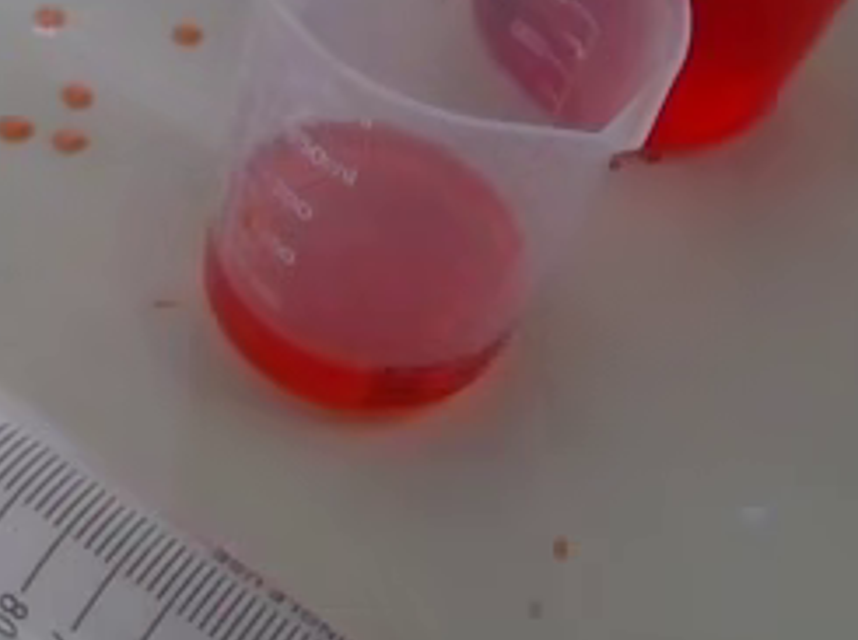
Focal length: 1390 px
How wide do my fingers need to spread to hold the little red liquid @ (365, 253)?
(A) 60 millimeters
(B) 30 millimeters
(A)

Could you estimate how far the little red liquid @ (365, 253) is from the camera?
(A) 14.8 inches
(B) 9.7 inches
(B)

